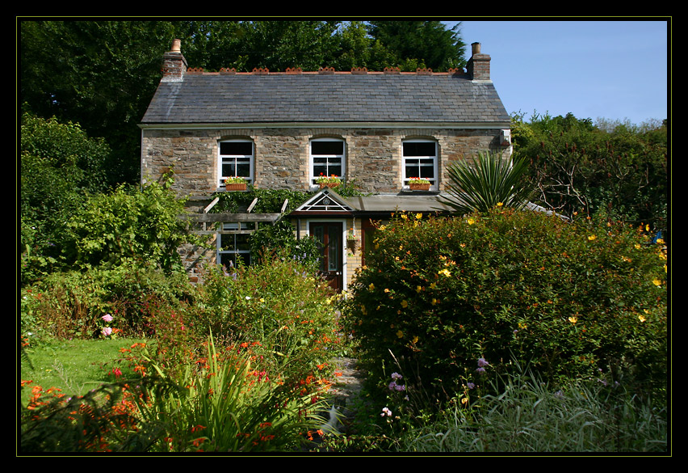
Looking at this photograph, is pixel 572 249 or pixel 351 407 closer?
pixel 572 249

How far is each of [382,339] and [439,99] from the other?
42.8ft

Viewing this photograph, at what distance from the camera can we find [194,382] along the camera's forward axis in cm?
357

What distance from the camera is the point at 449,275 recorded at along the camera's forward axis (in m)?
3.53

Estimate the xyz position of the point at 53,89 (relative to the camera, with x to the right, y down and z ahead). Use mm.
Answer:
(-13154, -6659, 20453)

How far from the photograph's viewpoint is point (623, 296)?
3.45 meters

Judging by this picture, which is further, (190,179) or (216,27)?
(216,27)

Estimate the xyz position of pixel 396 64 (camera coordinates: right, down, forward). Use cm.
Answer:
(278, -904, 2373)

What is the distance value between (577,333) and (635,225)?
1778cm

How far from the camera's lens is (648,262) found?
11.8ft

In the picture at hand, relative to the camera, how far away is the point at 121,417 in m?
3.03

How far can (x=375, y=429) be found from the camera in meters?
3.67

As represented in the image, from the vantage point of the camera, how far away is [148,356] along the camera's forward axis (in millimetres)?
4234

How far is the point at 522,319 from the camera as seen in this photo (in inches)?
130

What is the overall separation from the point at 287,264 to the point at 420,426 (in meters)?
4.02

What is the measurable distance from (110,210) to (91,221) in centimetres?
47

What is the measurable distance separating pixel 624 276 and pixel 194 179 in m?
13.2

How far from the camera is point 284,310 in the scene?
565cm

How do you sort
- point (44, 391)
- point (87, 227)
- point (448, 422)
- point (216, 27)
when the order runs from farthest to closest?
point (216, 27)
point (87, 227)
point (44, 391)
point (448, 422)

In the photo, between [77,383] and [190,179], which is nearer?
[77,383]

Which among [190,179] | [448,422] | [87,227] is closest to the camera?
[448,422]

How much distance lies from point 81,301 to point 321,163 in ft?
30.3

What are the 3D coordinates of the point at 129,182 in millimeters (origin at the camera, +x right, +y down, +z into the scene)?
(-8660, -2186, 18234)
